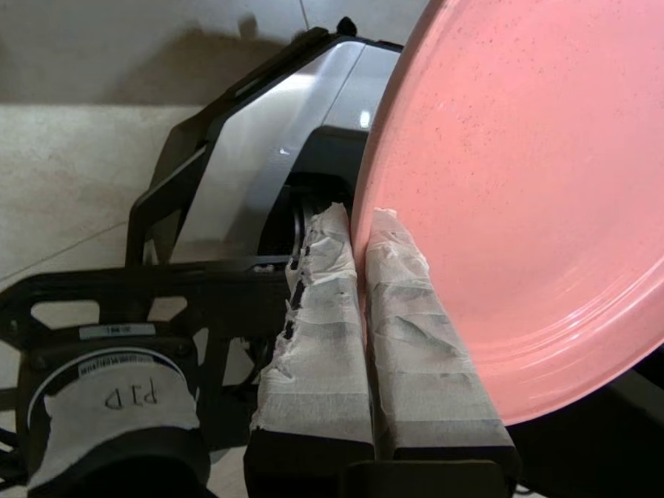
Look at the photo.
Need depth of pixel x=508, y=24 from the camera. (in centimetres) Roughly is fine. 13 centimetres
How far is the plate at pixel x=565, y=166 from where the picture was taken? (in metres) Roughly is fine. 0.17 metres
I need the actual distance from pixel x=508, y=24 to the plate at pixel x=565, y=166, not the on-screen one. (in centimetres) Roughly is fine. 6 centimetres
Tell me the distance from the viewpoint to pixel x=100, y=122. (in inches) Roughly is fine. 25 inches
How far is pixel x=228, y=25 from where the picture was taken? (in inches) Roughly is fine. 25 inches
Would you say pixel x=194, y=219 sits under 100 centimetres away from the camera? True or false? True
